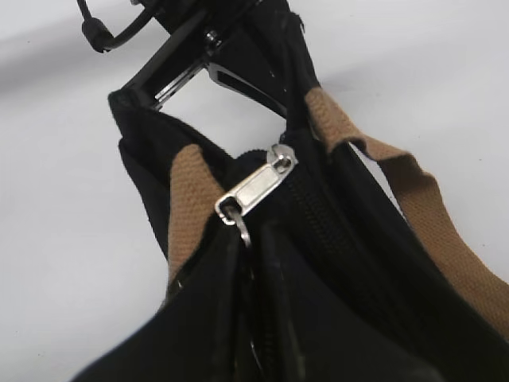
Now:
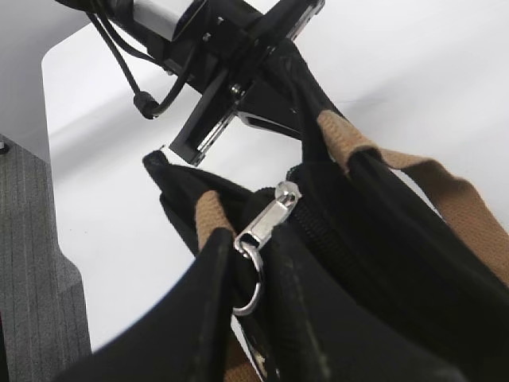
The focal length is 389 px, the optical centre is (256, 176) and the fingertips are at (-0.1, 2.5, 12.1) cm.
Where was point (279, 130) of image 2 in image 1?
[250, 93]
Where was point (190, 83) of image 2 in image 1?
[158, 18]
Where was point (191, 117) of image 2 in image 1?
[153, 59]
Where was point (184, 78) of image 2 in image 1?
[153, 10]
